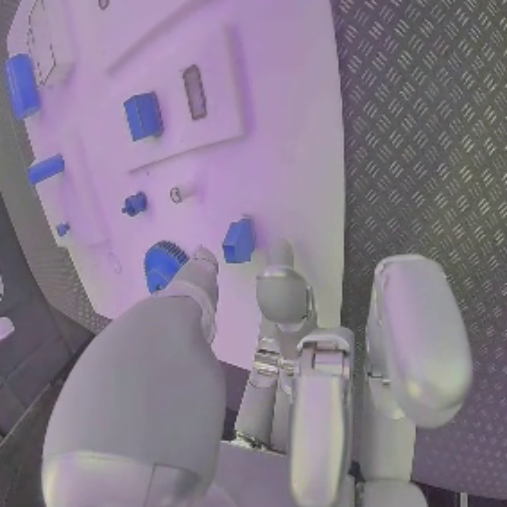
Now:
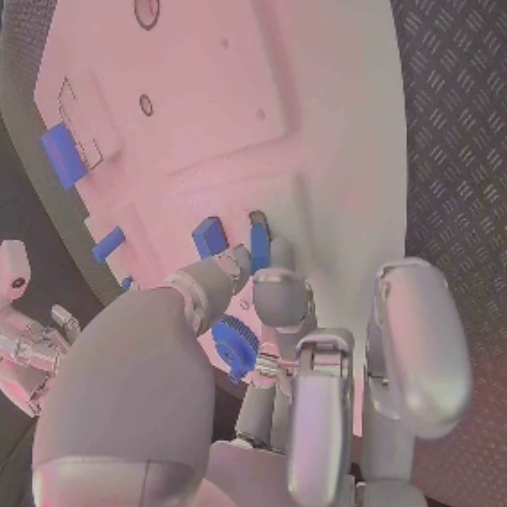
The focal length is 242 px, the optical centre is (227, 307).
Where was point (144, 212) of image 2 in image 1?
[86, 128]
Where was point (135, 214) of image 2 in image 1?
[77, 134]
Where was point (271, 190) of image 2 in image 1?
[204, 42]
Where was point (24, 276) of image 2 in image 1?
out of view
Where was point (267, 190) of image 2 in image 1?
[201, 43]
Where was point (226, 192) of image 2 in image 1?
[163, 61]
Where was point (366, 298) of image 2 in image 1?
[307, 152]
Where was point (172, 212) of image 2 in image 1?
[112, 114]
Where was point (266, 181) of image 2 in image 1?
[199, 35]
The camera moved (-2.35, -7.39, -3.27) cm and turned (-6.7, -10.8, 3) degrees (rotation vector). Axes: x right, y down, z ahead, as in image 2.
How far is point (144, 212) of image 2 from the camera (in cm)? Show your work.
Same point in image 1: (86, 128)
Lens distortion: too large to triangulate
Depth ≈ 21.6 cm
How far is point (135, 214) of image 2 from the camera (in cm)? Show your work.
Same point in image 1: (77, 134)
Lens distortion: too large to triangulate
Depth ≈ 22.6 cm
